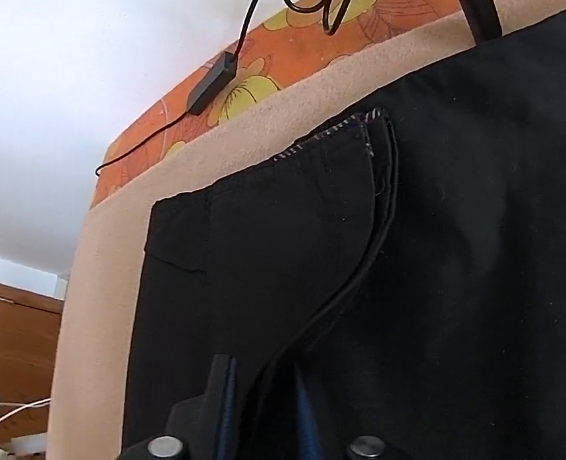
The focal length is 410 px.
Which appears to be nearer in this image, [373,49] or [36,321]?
[373,49]

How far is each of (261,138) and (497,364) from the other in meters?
0.18

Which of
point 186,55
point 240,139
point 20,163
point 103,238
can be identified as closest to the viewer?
point 240,139

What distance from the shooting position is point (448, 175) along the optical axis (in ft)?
0.43

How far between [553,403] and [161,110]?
1.334ft

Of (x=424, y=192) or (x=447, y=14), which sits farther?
(x=447, y=14)

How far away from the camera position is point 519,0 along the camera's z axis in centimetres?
14.2

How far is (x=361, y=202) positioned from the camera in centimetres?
14.4

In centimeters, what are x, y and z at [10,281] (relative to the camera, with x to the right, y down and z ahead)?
(-103.3, 17.7, 129.5)

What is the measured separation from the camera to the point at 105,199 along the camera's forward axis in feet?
1.40

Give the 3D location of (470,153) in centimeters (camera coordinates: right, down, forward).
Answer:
(6.4, -2.7, 12.8)

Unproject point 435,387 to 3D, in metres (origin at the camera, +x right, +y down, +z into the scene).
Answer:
(0.052, 0.051, 0.121)

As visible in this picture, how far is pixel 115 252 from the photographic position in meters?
0.35

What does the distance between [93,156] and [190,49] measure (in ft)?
0.95

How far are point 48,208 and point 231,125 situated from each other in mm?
682

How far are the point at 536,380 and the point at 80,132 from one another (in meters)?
0.55

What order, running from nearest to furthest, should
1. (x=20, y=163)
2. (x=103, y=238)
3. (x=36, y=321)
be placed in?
(x=103, y=238), (x=20, y=163), (x=36, y=321)

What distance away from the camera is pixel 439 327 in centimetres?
12.7

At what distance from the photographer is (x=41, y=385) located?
45.35 inches

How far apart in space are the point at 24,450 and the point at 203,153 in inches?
31.65

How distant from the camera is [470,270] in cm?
12.5

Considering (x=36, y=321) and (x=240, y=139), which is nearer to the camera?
(x=240, y=139)

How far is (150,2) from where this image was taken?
0.29 metres
